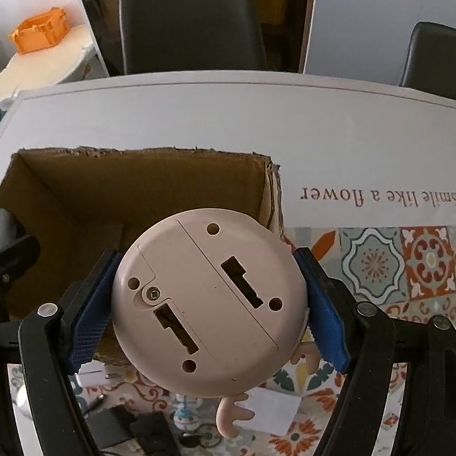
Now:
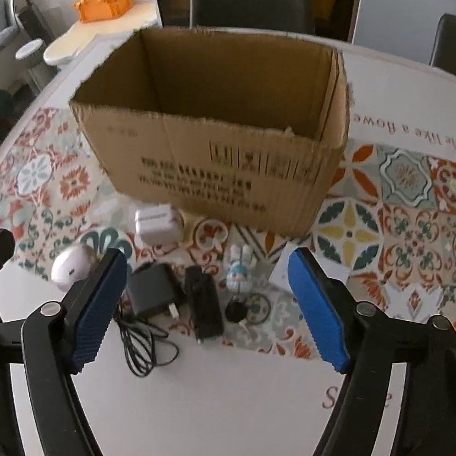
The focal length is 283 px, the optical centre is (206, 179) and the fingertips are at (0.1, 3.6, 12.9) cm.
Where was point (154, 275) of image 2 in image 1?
[105, 418]
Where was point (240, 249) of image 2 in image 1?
[183, 394]
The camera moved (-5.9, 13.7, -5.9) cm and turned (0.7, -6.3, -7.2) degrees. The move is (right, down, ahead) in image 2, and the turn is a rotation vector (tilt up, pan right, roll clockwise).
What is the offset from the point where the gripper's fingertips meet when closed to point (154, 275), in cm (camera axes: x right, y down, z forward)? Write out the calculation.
Same point in image 1: (105, 418)
Lens distortion: too large to triangulate
Estimated depth ≈ 25.9 cm
Right of the camera ≈ -5.1 cm
Down from the camera ≈ 9.3 cm
From the fingertips = (right, down, depth) - fingertips = (-5.1, 9.3, 25.9) - (0.1, 3.6, 12.9) = (-5.2, 5.7, 13.0) cm
Between the fingers? no
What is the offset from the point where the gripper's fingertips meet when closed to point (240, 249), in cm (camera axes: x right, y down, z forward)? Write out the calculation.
Same point in image 1: (183, 394)
Lens distortion: too large to triangulate
Estimated depth ≈ 28.1 cm
Right of the camera ≈ 3.4 cm
Down from the camera ≈ 7.2 cm
From the fingertips = (right, down, depth) - fingertips = (3.4, 7.2, 28.1) - (0.1, 3.6, 12.9) = (3.3, 3.6, 15.2) cm
Between the fingers? no
